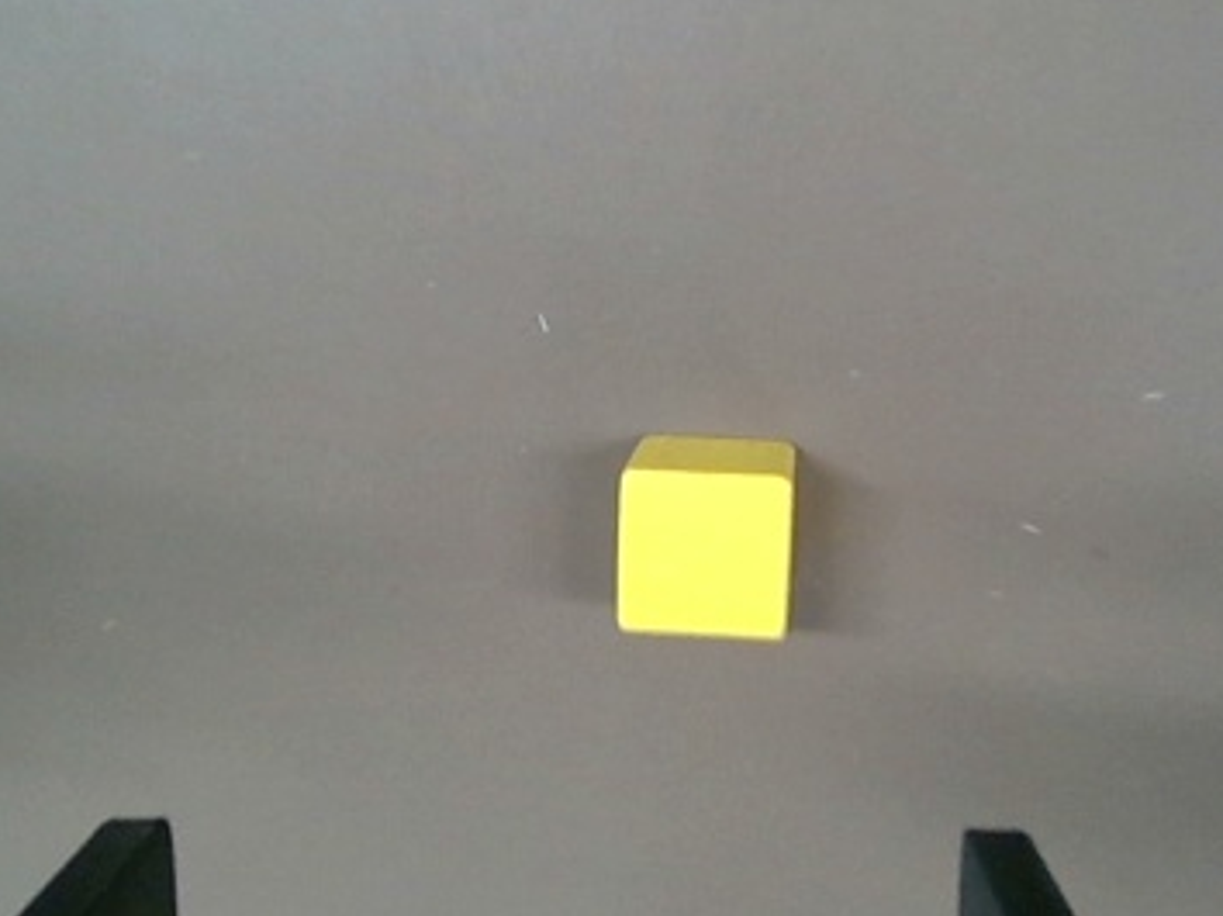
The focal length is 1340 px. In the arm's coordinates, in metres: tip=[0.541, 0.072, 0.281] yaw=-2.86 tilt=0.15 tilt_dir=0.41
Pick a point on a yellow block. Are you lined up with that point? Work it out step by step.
Yellow block: at (703, 499)
Where the gripper would land: (747, 468)
Error right in the image: about -0.013 m
Error up in the image: about -0.008 m
Image right, in the arm's axes = (cos(yaw), sin(yaw)) = (cos(-2.86), sin(-2.86)) = (-0.961, -0.278)
Image up, in the arm's axes = (-sin(yaw), cos(yaw)) = (0.278, -0.961)
Move = error right * image right + error up * image up = -0.013 * (-0.961, -0.278) + (-0.008) * (0.278, -0.961) = (0.010, 0.011) m
New position = tip + move = (0.541, 0.072) + (0.010, 0.011) = (0.551, 0.083) m
Length of the move = sqrt(0.010^2 + 0.011^2) = 0.015 m
Lined up (within 0.02 m)? 0.015 < 0.02, so yes
